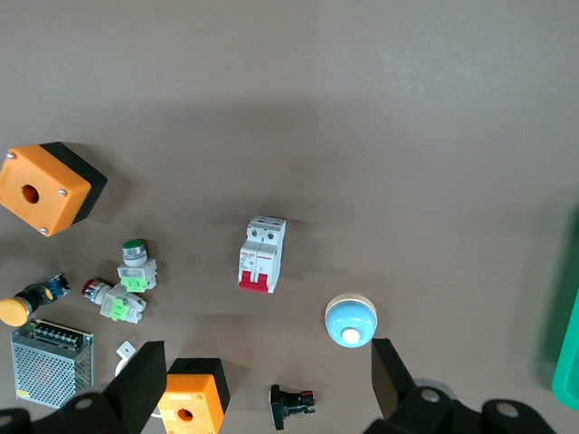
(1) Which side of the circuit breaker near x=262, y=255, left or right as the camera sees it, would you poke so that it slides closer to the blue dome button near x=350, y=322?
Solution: left
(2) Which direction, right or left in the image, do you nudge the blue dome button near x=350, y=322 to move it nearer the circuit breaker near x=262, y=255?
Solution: left
